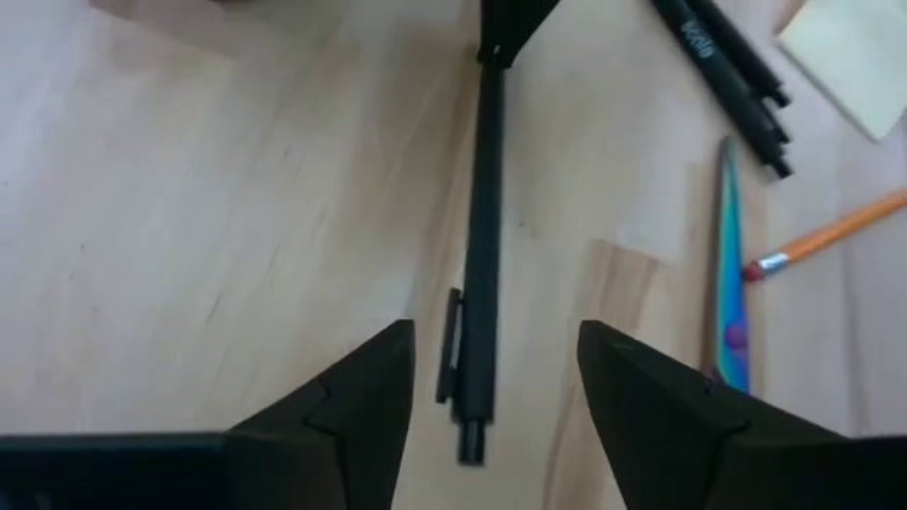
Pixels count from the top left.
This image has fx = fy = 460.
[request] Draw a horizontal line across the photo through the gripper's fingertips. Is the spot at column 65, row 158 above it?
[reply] yes
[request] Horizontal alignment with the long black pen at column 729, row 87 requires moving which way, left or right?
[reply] right
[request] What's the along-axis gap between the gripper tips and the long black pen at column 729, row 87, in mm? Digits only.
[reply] 124
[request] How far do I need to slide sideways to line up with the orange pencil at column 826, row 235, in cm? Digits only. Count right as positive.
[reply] 15.7
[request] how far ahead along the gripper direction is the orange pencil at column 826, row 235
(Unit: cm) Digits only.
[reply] 10.1
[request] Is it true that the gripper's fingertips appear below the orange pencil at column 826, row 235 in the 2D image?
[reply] yes
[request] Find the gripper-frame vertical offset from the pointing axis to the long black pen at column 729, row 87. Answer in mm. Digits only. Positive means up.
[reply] 59
